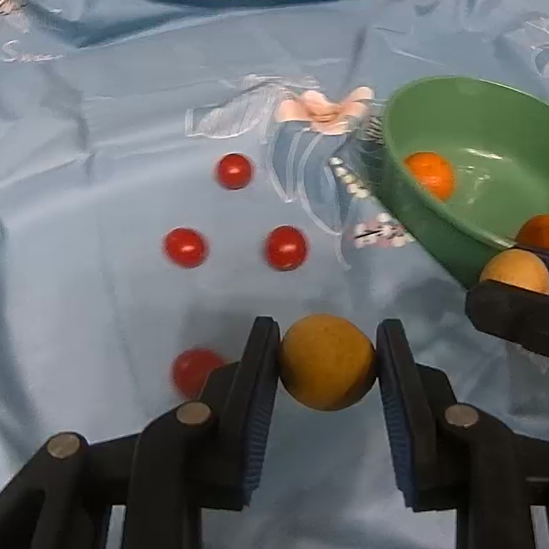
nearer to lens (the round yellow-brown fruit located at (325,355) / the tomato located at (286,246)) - the round yellow-brown fruit
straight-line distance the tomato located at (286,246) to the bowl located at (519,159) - 24.6 cm
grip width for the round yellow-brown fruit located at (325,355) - 2.3 cm
